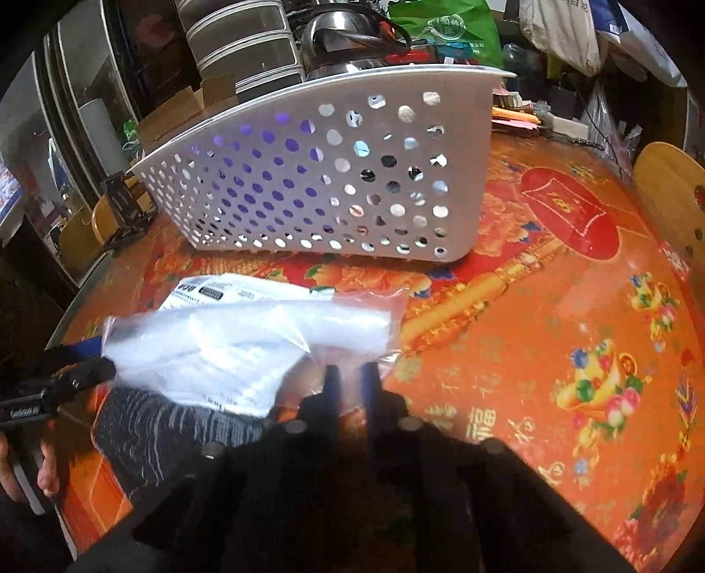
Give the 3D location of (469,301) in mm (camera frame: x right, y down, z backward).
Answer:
(72, -1, -152)

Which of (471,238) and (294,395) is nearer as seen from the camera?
(294,395)

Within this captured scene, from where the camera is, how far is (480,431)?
0.105 meters

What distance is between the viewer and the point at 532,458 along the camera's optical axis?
0.089m

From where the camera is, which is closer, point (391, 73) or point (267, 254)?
point (391, 73)

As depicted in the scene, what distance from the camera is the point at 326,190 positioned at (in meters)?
0.140

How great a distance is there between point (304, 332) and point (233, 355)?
4.6 centimetres

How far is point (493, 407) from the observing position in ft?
0.363

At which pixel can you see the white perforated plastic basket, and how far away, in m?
(344,176), 0.128 m

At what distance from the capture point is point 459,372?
12.7cm

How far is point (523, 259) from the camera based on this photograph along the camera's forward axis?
0.533 ft

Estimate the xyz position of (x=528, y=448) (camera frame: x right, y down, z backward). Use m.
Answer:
(0.084, 0.068, -0.092)

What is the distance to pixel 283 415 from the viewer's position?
0.395ft

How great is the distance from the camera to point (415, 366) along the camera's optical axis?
0.135 m

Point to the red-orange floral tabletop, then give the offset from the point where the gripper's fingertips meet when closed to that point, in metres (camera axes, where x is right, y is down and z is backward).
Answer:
[550,308], offset (0.124, -0.033, -0.005)

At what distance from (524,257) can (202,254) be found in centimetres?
30.4

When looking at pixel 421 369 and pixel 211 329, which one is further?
pixel 211 329

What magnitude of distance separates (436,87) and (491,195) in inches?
6.92

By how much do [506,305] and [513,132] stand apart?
1.268ft
